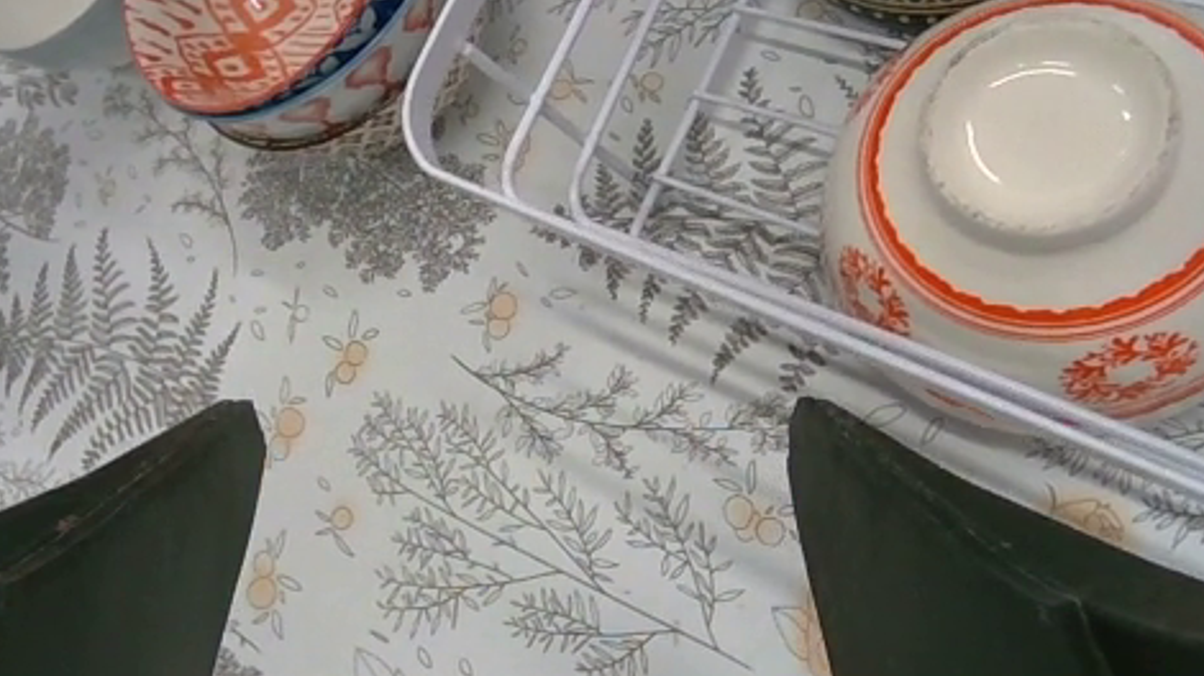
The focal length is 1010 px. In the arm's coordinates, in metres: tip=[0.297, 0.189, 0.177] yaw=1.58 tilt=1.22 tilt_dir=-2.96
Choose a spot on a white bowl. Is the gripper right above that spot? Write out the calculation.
White bowl: at (1074, 183)
Spot straight below the gripper: (772, 519)
Error right in the image: about 0.084 m
Error up in the image: about 0.055 m
Image right, in the arm's axes = (cos(yaw), sin(yaw)) = (cos(1.58), sin(1.58)) = (-0.009, 1.000)
Image up, in the arm's axes = (-sin(yaw), cos(yaw)) = (-1.000, -0.009)
Move = error right * image right + error up * image up = 0.084 * (-0.009, 1.000) + 0.055 * (-1.000, -0.009) = (-0.056, 0.084) m
Goal = tip + move = (0.297, 0.189) + (-0.056, 0.084) = (0.241, 0.273) m
Distance to move = sqrt((-0.056)^2 + 0.084^2) = 0.101 m
Lined up (within 0.02 m)? 0.101 >= 0.02, so no
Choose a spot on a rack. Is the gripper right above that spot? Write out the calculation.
Rack: at (772, 65)
Spot straight below the gripper: (772, 519)
Error right in the image: about 0.011 m
Error up in the image: about 0.142 m
Image right, in the arm's axes = (cos(yaw), sin(yaw)) = (cos(1.58), sin(1.58)) = (-0.009, 1.000)
Image up, in the arm's axes = (-sin(yaw), cos(yaw)) = (-1.000, -0.009)
Move = error right * image right + error up * image up = 0.011 * (-0.009, 1.000) + 0.142 * (-1.000, -0.009) = (-0.142, 0.010) m
Goal = tip + move = (0.297, 0.189) + (-0.142, 0.010) = (0.155, 0.199) m
Distance to move = sqrt((-0.142)^2 + 0.010^2) = 0.142 m
Lined up (within 0.02 m)? 0.142 >= 0.02, so no
